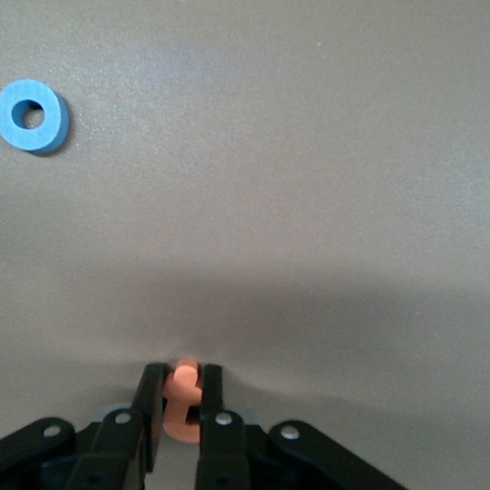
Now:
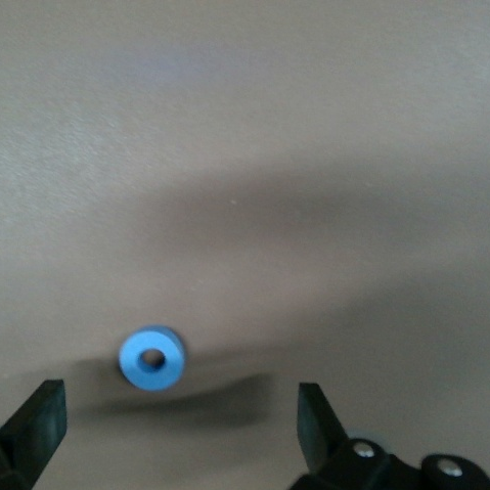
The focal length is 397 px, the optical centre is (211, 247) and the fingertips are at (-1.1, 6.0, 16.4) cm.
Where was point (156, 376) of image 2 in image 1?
[25, 132]
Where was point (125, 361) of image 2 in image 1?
[1, 102]
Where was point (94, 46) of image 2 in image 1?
out of view
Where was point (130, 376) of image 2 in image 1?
out of view
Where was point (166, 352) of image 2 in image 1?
[47, 111]
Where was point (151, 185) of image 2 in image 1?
out of view
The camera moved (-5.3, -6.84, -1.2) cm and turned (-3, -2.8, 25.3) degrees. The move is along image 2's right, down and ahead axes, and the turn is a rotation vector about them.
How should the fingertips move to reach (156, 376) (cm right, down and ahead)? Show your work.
In image 1: (25, 132)
Lens distortion: small
Without the rotation = (25, 132) rotated by (3, 2.8, -25.3) degrees = (11, 199)
Parallax in y = 199 - 376 = -177 px
Pixels from centre = 199 - 247 = -48 px
Depth = (focal length * move down - pixels from centre * move ahead) / parallax = (397 * (-6.84) - (-48) * (-1.2)) / (-177) = (-2715.48 - 57.6) / (-177) = -2773.08 / (-177) = 15.7 cm
Right of the camera = (x - centre x) * depth / focal length = (156 - 211) * 15.7 / 397 = -2.2 cm
Down from the camera = (y - centre y) * depth / focal length = (376 - 247) * 15.7 / 397 = 5.1 cm
Offset = (right, down, depth) - fingertips = (-2.2, 5.1, 15.7) - (-1.1, 6.0, 16.4) = (-1.1, -0.9, -0.7) cm
Would closing now pinch that exact spot? yes
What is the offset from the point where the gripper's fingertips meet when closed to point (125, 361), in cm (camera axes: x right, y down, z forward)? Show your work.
In image 1: (1, 102)
Lens distortion: small
Without the rotation = (1, 102) rotated by (3, 2.8, -25.3) degrees = (-23, 182)
Parallax in y = 182 - 361 = -179 px
Pixels from centre = 182 - 247 = -65 px
Depth = (focal length * move down - pixels from centre * move ahead) / parallax = (397 * (-6.84) - (-65) * (-1.2)) / (-179) = (-2715.48 - 78) / (-179) = -2793.48 / (-179) = 15.6 cm
Right of the camera = (x - centre x) * depth / focal length = (125 - 211) * 15.6 / 397 = -3.4 cm
Down from the camera = (y - centre y) * depth / focal length = (361 - 247) * 15.6 / 397 = 4.5 cm
Offset = (right, down, depth) - fingertips = (-3.4, 4.5, 15.6) - (-1.1, 6.0, 16.4) = (-2.3, -1.5, -0.8) cm
Would closing now pinch that exact spot? maybe
